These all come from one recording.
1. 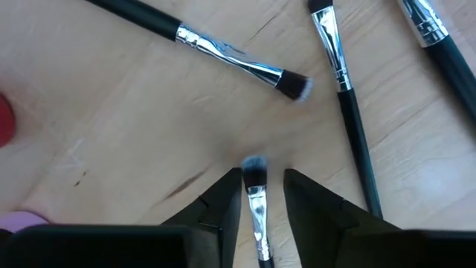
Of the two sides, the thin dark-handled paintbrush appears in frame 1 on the right.
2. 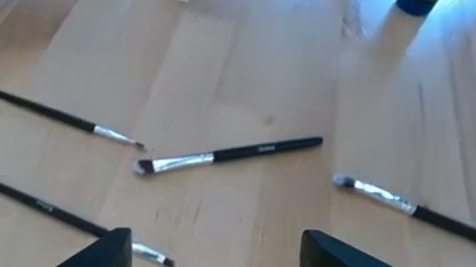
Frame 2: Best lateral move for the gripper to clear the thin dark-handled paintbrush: right.
